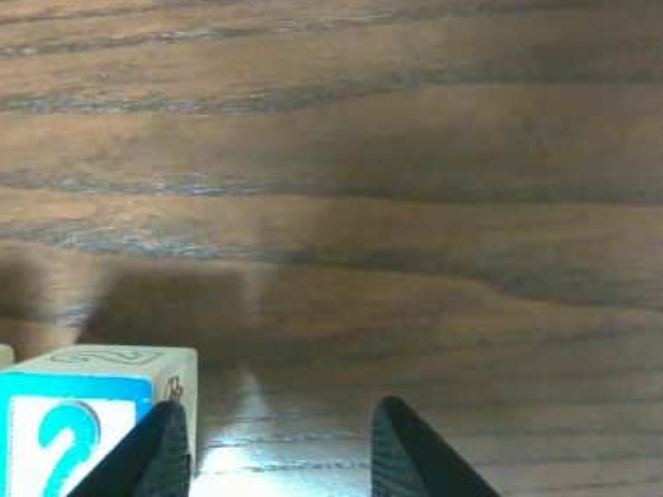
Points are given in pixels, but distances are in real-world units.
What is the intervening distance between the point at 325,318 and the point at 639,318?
62 mm

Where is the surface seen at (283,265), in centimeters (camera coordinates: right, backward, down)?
(-1.1, -12.1, 0.4)

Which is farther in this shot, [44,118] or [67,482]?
[44,118]

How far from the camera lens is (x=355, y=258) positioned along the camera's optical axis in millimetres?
121

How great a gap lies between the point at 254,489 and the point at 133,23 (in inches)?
4.14

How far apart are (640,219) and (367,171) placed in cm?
5.5

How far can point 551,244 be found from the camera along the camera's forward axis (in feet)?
0.393

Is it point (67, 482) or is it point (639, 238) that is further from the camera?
point (639, 238)

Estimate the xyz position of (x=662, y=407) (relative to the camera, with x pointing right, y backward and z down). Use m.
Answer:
(0.064, -0.119, 0.031)

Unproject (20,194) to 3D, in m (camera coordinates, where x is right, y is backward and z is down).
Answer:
(-0.071, -0.123, -0.012)

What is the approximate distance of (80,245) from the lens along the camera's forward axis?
0.123m

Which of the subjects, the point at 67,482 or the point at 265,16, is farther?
the point at 265,16

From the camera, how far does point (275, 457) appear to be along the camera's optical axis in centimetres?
12.1

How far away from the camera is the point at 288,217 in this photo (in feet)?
0.398

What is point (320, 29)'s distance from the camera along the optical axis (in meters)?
0.122

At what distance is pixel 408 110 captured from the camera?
0.397ft

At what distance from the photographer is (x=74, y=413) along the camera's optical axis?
92 millimetres

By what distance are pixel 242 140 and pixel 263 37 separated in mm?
23

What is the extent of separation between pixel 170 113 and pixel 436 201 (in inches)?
2.37

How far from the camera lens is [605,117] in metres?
0.120

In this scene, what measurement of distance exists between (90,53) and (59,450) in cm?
8.4
